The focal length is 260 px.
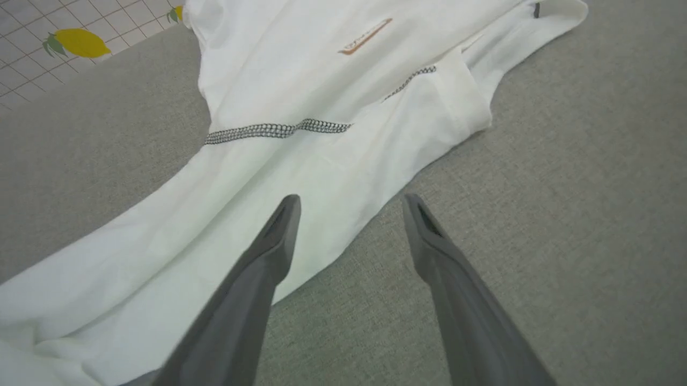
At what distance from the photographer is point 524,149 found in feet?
0.52

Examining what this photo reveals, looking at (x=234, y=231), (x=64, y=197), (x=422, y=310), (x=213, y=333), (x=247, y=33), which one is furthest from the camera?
(x=247, y=33)

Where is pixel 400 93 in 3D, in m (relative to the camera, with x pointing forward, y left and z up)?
(0.168, -0.038, 0.058)

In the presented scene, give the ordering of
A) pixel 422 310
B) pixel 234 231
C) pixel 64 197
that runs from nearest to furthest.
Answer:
1. pixel 422 310
2. pixel 234 231
3. pixel 64 197

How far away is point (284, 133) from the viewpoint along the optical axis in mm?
161

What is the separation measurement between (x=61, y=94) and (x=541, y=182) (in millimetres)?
392

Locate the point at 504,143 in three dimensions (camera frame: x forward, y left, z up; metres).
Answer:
(0.159, -0.100, 0.025)

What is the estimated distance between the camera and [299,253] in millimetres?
142

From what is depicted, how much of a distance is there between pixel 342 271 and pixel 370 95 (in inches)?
4.47

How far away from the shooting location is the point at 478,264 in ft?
0.45

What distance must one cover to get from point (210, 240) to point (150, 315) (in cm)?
4.8

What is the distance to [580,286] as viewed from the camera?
0.422ft

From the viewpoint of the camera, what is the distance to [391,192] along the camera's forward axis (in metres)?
0.15

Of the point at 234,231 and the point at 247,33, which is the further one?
the point at 247,33

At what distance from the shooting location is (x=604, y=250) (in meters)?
0.13

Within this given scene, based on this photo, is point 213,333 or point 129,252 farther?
point 129,252

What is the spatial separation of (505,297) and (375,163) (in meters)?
0.10

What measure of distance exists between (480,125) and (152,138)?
0.22 m

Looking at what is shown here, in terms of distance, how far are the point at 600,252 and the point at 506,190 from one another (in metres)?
0.06

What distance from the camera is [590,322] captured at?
123 millimetres

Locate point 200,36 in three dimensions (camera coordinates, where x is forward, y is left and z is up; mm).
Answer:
(230, 125, 132)

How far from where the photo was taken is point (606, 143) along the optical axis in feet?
0.51

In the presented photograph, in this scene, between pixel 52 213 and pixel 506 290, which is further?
pixel 52 213
